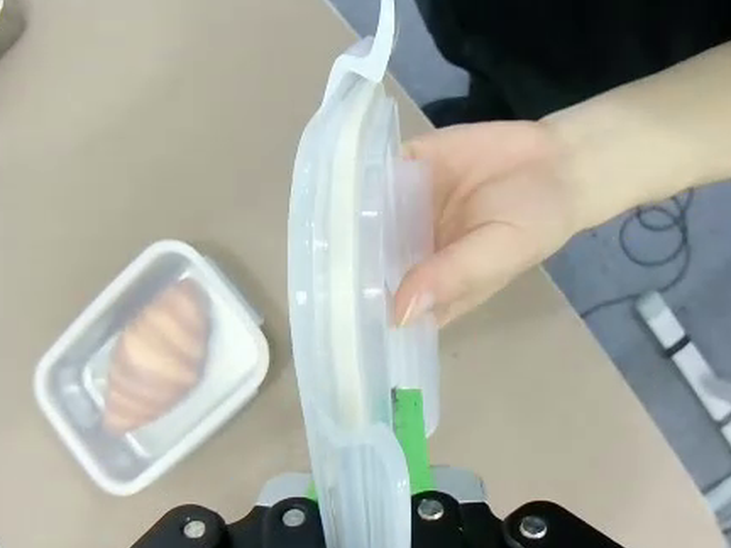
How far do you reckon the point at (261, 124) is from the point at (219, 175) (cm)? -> approx. 5.7 centimeters
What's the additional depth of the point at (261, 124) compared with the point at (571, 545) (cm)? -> approx. 43.1 centimeters
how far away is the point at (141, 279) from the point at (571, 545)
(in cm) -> approx. 48.1 centimeters
